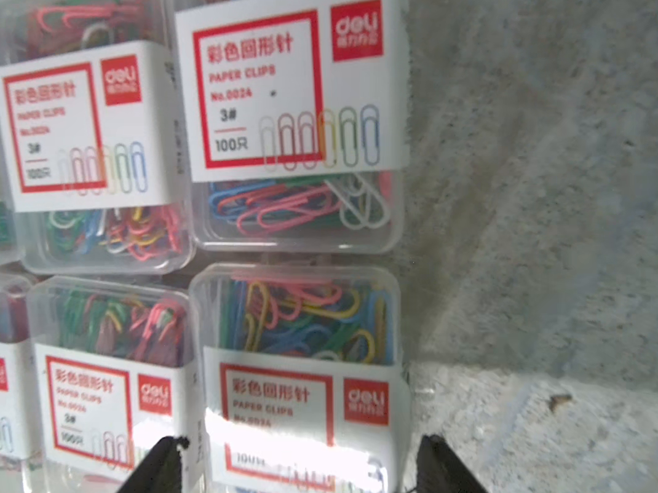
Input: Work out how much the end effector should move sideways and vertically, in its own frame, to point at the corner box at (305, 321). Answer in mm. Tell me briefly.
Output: You'd move 2 millimetres to the right and 26 millimetres up.
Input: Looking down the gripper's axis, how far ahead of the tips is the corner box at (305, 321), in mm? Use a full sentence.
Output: The along-axis distance from the fingertips to the corner box at (305, 321) works out to 15 millimetres.
